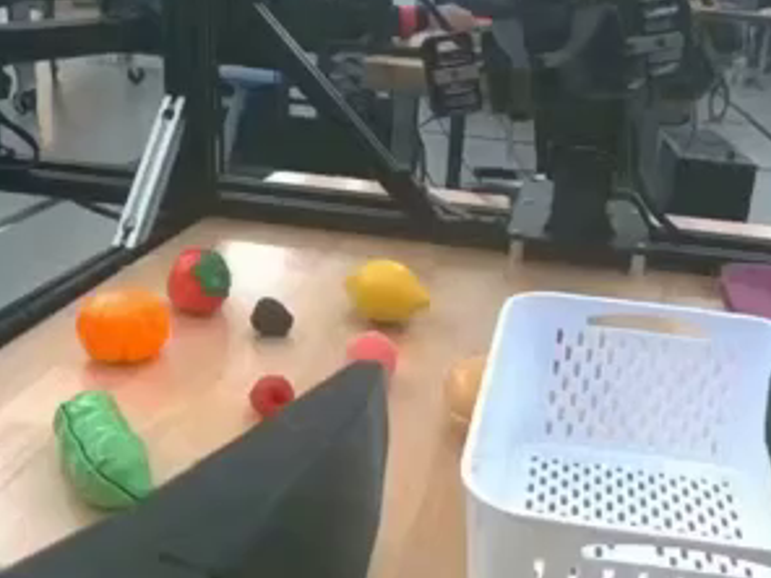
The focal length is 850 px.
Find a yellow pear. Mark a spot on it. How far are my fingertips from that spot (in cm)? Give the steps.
Where the fingertips would meet: at (572, 426), depth ≈ 10.9 cm
Yellow pear: at (384, 287), depth ≈ 59.4 cm
Forward = object depth - fingertip depth = 59.4 - 10.9 = 48.5 cm
Right of the fingertips ≈ -8.5 cm
Down from the fingertips ≈ -1.4 cm
Straight-line distance = sqrt(forward^2 + right^2 + down^2) = sqrt(48.5^2 + (-8.5)^2 + (-1.4)^2) = 49.3 cm
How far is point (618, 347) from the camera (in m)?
0.45
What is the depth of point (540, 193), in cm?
82.7
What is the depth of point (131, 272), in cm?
66.9
